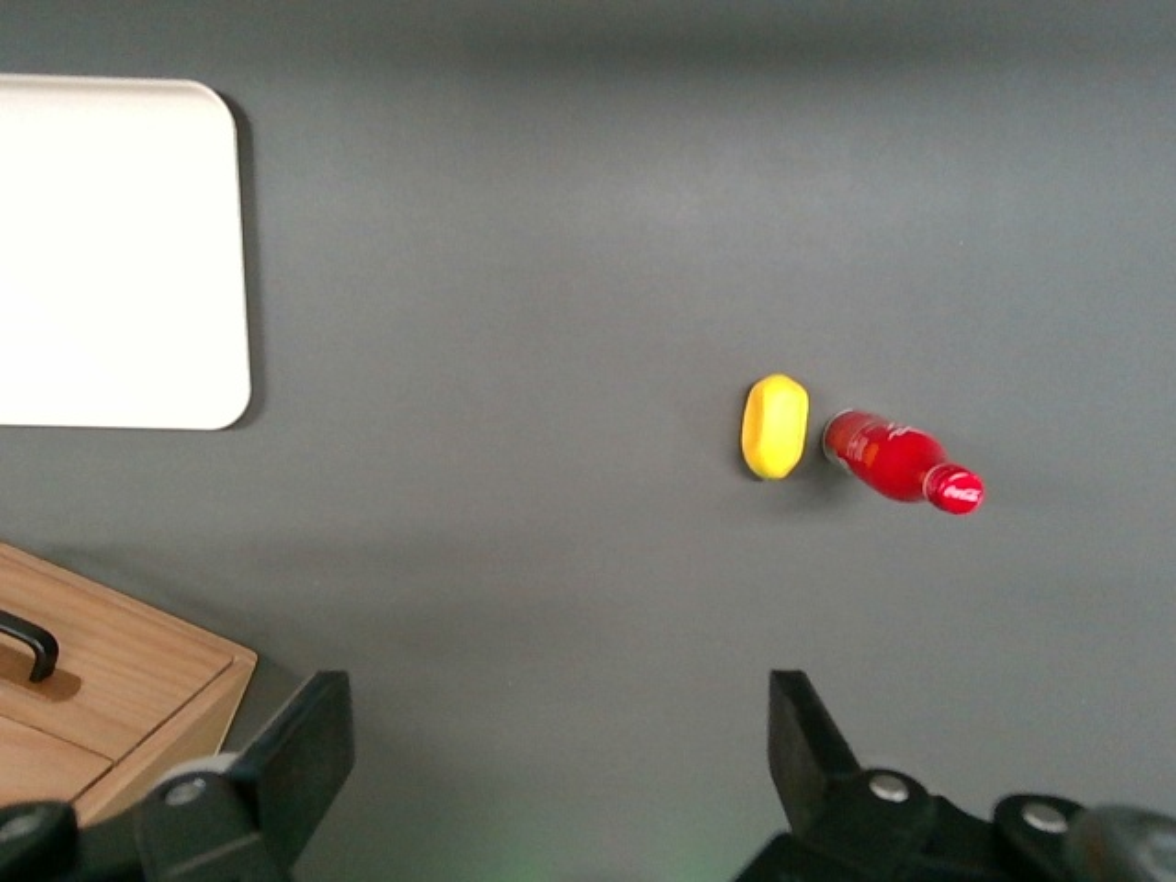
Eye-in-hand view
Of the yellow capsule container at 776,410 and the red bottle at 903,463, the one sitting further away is the yellow capsule container.
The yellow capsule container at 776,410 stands 4.0 cm high.
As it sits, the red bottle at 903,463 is 19.1 cm tall.
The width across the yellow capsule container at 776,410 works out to 4.8 cm.
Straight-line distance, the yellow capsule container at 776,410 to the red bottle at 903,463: 11.7 cm.
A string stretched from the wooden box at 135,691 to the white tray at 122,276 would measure 32.0 cm.
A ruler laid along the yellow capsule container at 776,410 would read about 8.3 cm.
